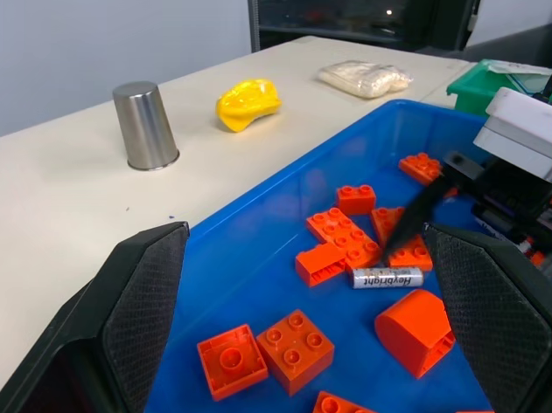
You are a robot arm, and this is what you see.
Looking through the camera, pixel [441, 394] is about 18.0 centimeters away.
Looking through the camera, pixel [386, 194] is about 32.0 centimeters away.
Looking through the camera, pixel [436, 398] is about 17.8 centimeters away.
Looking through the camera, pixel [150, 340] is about 7.1 centimeters away.
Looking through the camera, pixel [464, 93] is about 33.6 centimeters away.
